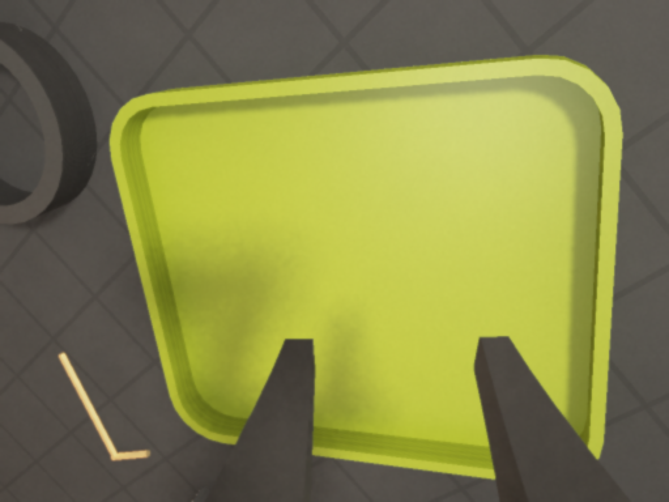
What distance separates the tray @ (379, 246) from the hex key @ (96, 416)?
Approximately 223 mm.
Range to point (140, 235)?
Approximately 281 mm.
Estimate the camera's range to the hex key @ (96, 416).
Approximately 363 mm.
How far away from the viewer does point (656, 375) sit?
Approximately 246 mm.
